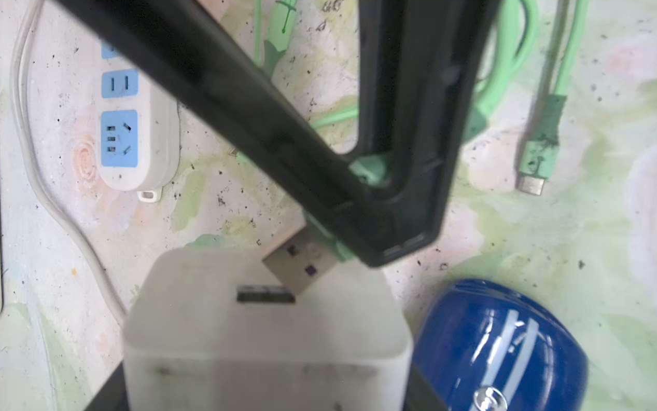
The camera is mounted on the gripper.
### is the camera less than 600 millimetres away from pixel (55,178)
yes

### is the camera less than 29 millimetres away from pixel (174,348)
no

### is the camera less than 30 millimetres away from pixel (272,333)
no

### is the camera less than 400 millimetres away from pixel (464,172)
yes

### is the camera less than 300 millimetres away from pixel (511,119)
yes

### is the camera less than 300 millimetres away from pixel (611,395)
yes

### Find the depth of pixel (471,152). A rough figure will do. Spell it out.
one hundred seventy-two millimetres

